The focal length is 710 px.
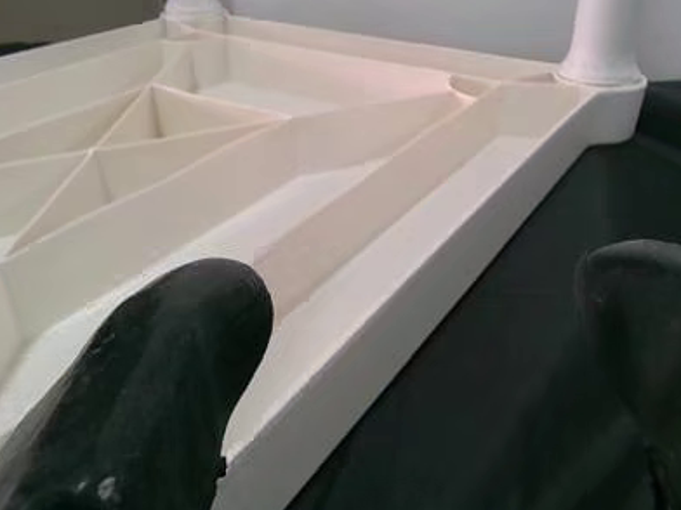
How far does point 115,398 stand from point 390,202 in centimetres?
19.3

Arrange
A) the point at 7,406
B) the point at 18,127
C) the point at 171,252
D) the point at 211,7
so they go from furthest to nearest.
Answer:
the point at 211,7 > the point at 18,127 > the point at 171,252 > the point at 7,406

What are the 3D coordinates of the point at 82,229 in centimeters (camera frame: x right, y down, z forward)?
(-8.2, -0.8, 22.5)

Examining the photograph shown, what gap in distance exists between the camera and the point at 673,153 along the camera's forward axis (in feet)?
1.07

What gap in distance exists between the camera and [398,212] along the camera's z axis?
26.0 cm

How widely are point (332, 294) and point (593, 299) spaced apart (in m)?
0.13

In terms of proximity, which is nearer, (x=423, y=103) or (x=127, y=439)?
(x=127, y=439)

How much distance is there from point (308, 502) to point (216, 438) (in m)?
0.08

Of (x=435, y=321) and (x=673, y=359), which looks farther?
(x=435, y=321)

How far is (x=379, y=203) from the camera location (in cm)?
24.8

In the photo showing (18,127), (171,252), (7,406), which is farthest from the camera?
(18,127)

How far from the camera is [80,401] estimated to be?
0.220 ft

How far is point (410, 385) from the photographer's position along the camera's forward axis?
0.19 m

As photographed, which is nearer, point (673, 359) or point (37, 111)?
point (673, 359)

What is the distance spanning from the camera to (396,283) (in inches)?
7.16

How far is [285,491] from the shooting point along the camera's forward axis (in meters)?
0.15

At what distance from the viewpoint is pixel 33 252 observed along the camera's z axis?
21.2 centimetres

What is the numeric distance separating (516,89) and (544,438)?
200 millimetres

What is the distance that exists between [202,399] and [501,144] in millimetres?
274

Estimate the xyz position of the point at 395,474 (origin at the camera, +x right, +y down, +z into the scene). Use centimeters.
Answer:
(1.3, 5.0, 16.3)

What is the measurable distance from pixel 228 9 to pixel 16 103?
0.19 metres

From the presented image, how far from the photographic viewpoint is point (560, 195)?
0.29 m

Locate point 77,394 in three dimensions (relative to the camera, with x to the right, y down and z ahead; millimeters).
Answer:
(-25, 13, 68)
